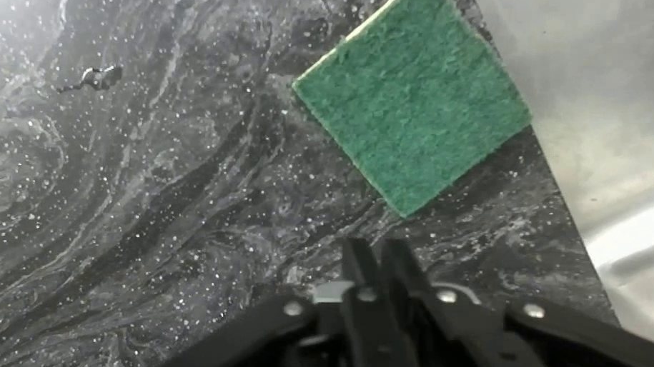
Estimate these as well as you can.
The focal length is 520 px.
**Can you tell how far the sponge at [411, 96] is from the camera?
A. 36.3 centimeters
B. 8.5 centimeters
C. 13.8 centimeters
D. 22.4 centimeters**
D. 22.4 centimeters

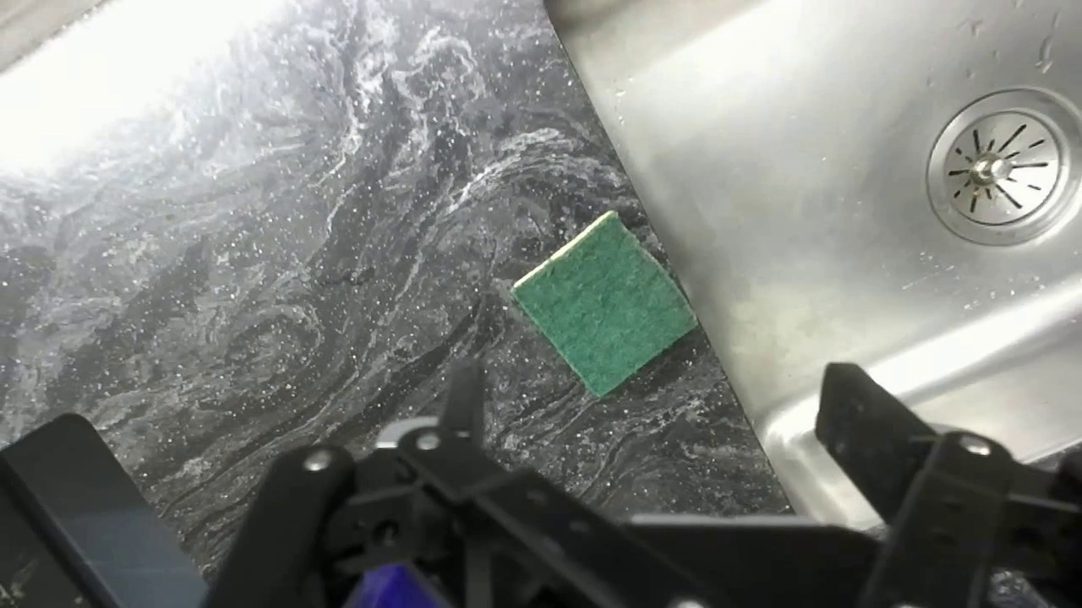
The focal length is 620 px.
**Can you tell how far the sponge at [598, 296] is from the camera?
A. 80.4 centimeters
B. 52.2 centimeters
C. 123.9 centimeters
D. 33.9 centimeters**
D. 33.9 centimeters

